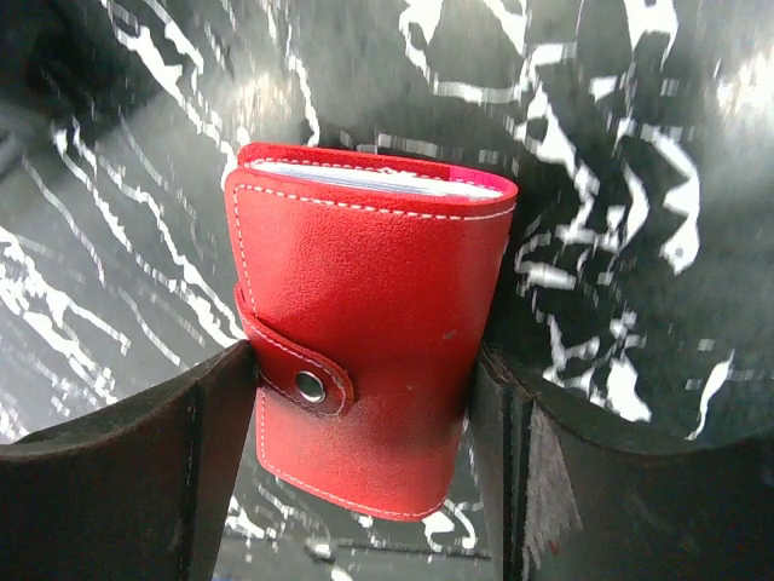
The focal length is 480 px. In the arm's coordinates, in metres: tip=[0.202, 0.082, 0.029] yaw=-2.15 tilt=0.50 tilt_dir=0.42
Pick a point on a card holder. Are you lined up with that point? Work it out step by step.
Card holder: at (369, 254)
Going straight down, the gripper lands at: (361, 348)
Error right in the picture: about 0.011 m
Error up in the picture: about 0.047 m
Picture right, in the arm's axes = (cos(yaw), sin(yaw)) = (cos(-2.15), sin(-2.15)) = (-0.547, -0.837)
Picture up, in the arm's axes = (-sin(yaw), cos(yaw)) = (0.837, -0.547)
Move = error right * picture right + error up * picture up = 0.011 * (-0.547, -0.837) + 0.047 * (0.837, -0.547) = (0.033, -0.035) m
Target = tip + move = (0.202, 0.082) + (0.033, -0.035) = (0.235, 0.047) m
Length of the move = sqrt(0.033^2 + (-0.035)^2) = 0.048 m
Lined up (within 0.02 m)? 0.048 >= 0.02, so no
